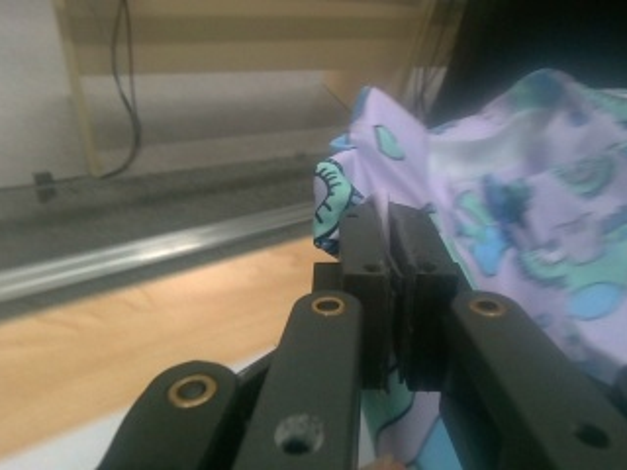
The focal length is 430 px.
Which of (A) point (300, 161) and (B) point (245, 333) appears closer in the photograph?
(B) point (245, 333)

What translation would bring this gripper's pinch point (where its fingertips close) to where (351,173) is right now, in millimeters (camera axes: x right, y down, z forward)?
(-4, -26, 17)

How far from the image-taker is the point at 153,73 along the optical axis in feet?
4.232

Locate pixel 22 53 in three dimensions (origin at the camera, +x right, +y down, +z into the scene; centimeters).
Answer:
(-108.0, -67.5, 163.5)

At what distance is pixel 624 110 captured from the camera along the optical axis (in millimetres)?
201

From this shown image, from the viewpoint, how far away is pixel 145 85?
1.428 metres

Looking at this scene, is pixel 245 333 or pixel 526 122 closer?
pixel 526 122

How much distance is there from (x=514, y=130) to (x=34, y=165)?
1.623 m

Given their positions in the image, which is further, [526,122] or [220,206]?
[220,206]

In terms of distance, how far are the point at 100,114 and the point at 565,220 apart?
1444mm

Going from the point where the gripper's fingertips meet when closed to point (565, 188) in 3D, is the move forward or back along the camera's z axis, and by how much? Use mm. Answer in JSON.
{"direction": "forward", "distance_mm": 75}

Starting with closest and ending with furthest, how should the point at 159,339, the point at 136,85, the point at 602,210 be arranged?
the point at 602,210 → the point at 159,339 → the point at 136,85

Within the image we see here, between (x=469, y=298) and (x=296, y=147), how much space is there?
1.737 meters

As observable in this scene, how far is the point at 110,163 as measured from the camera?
1.459m

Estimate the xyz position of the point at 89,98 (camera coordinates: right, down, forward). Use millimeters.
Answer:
(-665, -405, 1296)

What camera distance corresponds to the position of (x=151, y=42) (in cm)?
122.1

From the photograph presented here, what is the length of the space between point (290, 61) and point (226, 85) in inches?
12.43

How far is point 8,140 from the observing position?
4.987 ft

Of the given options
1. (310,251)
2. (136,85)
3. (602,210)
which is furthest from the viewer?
(136,85)

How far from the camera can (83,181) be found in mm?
1429

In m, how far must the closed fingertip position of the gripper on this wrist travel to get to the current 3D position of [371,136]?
0.050

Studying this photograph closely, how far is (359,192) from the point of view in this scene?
126 millimetres

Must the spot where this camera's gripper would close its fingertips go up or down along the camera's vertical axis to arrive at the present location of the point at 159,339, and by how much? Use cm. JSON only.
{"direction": "down", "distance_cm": 6.6}

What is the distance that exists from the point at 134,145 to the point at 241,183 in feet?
1.230

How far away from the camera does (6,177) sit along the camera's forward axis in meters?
1.390

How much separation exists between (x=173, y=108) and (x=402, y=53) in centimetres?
91.1

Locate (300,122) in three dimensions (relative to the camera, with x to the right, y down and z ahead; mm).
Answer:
(-54, -506, 1919)
